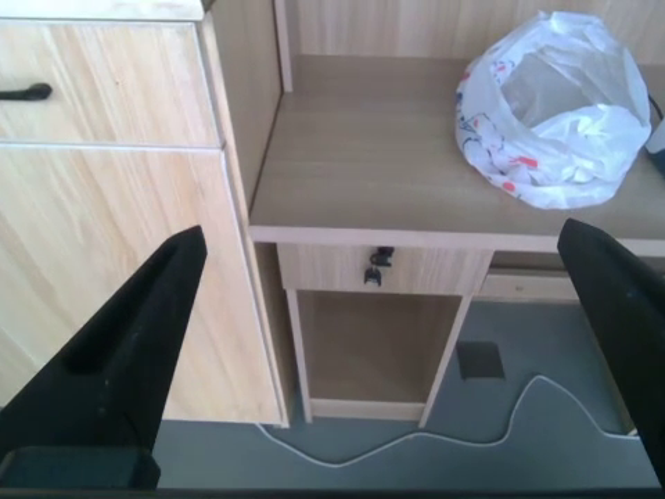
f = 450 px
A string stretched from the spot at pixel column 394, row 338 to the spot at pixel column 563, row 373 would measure 42.0 cm.
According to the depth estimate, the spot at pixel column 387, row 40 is 75.7 cm from the camera.
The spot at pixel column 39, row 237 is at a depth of 55.2 cm.
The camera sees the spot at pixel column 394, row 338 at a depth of 100.8 cm.
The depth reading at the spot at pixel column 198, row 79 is 39.8 cm.
